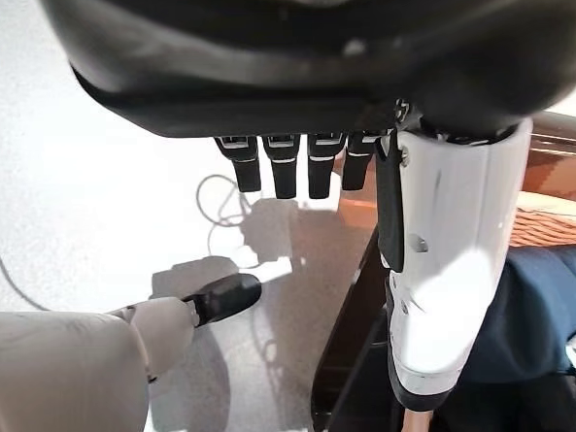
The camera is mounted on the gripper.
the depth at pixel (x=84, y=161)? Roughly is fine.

It's roughly 57 centimeters from the lens.

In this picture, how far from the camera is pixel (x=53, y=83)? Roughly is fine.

About 59 centimeters.

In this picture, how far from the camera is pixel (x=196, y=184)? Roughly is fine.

Estimated at 59 centimeters.

